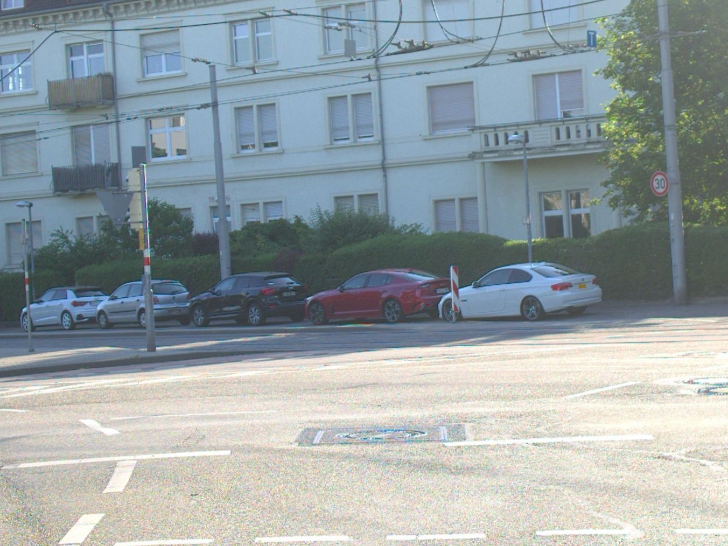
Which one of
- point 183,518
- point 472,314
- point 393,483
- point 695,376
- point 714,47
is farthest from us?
point 714,47

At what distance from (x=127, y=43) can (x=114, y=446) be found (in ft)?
214

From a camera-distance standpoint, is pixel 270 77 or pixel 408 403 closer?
pixel 408 403

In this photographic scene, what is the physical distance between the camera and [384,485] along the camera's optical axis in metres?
11.5

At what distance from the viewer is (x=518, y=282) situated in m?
45.5

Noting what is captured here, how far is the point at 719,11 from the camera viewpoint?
1902 inches

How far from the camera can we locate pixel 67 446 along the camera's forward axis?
1450cm

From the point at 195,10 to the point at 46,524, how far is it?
67.2 meters

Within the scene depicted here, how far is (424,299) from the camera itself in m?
48.4

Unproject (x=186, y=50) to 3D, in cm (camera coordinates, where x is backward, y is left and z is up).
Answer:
(-7689, 740, 920)

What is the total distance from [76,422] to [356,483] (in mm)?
5343

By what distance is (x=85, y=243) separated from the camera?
69.1m

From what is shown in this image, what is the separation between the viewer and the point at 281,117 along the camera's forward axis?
74.7m

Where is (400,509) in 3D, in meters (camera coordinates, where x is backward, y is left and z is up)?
(-10.45, -0.21, -1.33)

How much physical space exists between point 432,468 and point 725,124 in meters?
41.5

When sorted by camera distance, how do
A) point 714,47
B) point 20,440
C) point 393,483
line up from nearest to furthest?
point 393,483
point 20,440
point 714,47

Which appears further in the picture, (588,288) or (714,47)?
(714,47)

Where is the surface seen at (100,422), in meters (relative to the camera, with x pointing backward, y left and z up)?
(-16.18, 2.31, -1.31)

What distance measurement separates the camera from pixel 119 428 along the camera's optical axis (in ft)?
50.9

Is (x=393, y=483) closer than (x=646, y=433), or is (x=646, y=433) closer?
(x=393, y=483)

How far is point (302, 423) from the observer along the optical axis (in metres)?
15.4

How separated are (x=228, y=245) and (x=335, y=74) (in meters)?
8.37

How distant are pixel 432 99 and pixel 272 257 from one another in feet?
50.5
